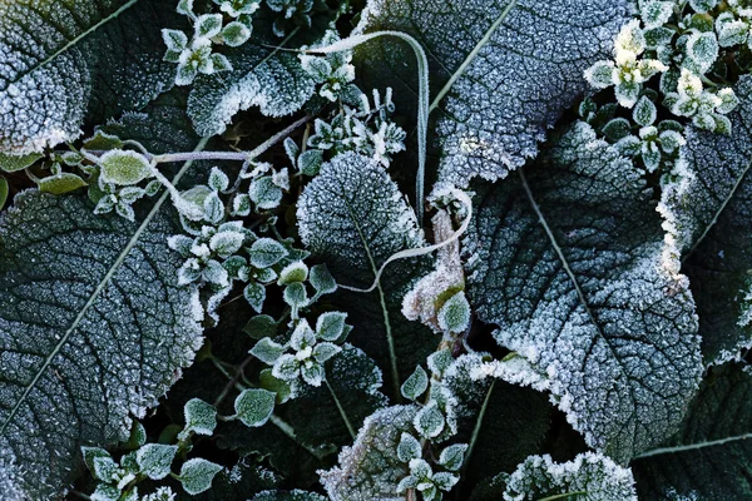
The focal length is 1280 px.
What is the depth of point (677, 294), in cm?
34.4
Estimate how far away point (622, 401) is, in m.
0.339
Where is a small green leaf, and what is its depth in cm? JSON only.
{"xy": [124, 167], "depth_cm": 34.7}
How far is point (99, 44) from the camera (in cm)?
35.1
